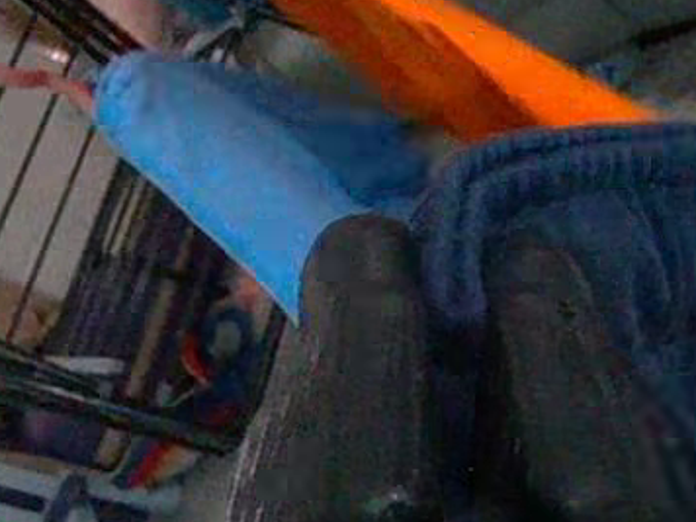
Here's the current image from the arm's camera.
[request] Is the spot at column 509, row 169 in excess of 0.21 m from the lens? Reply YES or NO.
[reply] NO
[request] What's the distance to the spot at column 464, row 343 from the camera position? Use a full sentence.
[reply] The distance from the camera to the spot at column 464, row 343 is 0.079 m.
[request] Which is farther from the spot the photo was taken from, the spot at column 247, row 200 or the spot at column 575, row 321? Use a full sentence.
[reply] Given the spot at column 247, row 200 and the spot at column 575, row 321, the farther one from the lens is the spot at column 247, row 200.
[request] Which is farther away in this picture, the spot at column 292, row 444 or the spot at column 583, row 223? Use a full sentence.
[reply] Of the spot at column 292, row 444 and the spot at column 583, row 223, the one farther from the camera is the spot at column 583, row 223.
